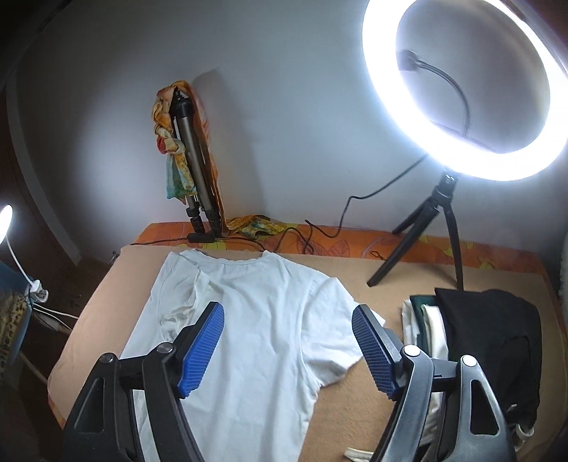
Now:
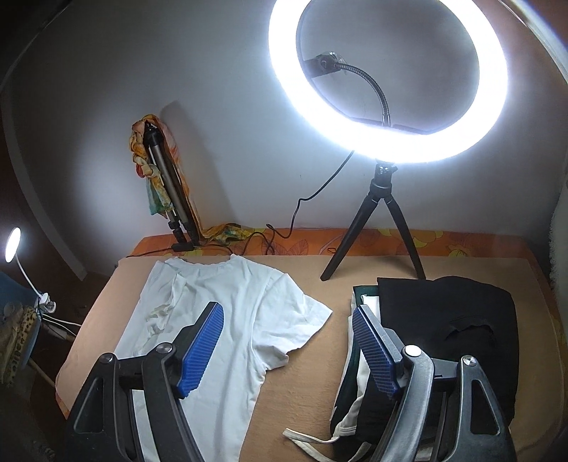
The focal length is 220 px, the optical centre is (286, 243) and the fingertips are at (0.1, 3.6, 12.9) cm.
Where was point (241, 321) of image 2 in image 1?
[284, 329]
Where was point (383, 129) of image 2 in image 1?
[462, 140]
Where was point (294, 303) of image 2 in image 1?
[346, 311]
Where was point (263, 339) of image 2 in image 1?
[315, 352]
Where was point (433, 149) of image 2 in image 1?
[504, 169]
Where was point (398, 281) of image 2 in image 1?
[456, 292]
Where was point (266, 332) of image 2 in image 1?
[317, 344]
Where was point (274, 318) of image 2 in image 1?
[324, 327]
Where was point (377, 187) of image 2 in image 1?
[441, 195]
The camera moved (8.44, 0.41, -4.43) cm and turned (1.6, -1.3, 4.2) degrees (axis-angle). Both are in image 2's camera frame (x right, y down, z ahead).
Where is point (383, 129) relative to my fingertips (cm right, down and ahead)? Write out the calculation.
Same point in image 1: (462, 140)
Lens distortion: too large to triangulate
Estimated depth ≈ 21.6 cm
Right of the camera ≈ 11.4 cm
Down from the camera ≈ -13.4 cm
From the fingertips = (right, down, depth) - fingertips = (11.4, -13.4, 21.6) - (0.1, 3.6, 12.9) = (11.3, -17.0, 8.7) cm
Between the fingers? no
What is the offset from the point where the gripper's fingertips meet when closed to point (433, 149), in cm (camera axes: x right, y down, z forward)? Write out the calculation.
Same point in image 1: (504, 169)
Lens distortion: too large to triangulate
Estimated depth ≈ 19.9 cm
Right of the camera ≈ 17.3 cm
Down from the camera ≈ -11.0 cm
From the fingertips = (right, down, depth) - fingertips = (17.3, -11.0, 19.9) - (0.1, 3.6, 12.9) = (17.2, -14.6, 7.0) cm
Between the fingers? no
